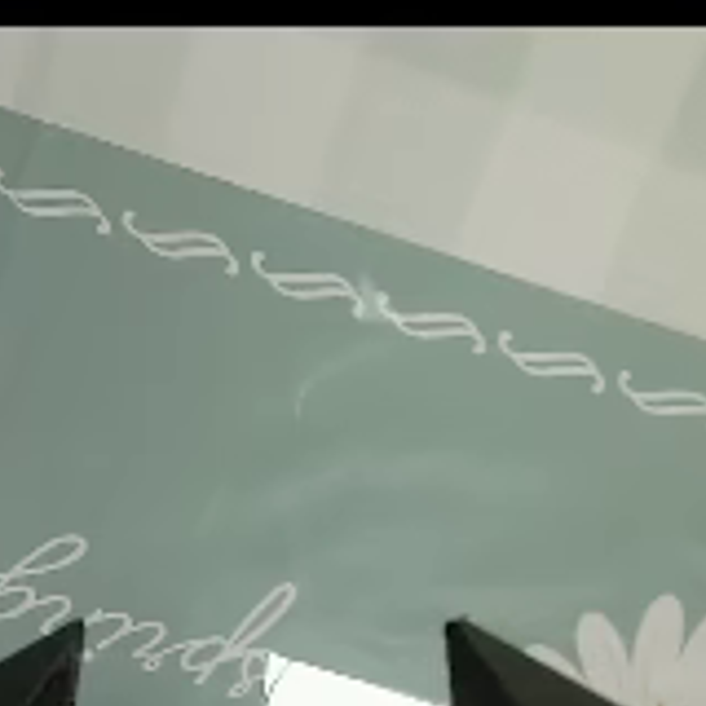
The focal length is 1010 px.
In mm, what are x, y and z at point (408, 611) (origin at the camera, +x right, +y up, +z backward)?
(18, -83, -320)

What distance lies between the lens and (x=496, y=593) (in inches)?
12.62

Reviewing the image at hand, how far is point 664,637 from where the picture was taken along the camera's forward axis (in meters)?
0.330

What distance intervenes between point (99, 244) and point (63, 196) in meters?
0.016

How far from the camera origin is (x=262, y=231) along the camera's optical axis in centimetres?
27.8

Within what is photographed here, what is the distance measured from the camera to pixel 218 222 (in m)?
0.276

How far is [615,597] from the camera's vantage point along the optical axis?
12.75 inches

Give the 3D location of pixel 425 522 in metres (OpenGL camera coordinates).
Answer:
(0.022, -0.052, -0.311)

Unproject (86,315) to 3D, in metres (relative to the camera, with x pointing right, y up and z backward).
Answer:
(-0.075, 0.011, -0.281)

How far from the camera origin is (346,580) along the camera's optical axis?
316mm

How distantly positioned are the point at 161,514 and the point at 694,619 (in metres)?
0.173

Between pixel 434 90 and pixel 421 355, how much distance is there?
2.82 inches

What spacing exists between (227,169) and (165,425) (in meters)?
0.076

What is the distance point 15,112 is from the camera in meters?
0.262

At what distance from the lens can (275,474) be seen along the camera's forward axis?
30.2cm

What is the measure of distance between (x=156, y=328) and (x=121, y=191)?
0.128 ft

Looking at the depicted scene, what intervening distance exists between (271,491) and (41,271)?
93 mm

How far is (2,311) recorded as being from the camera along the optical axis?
279 mm
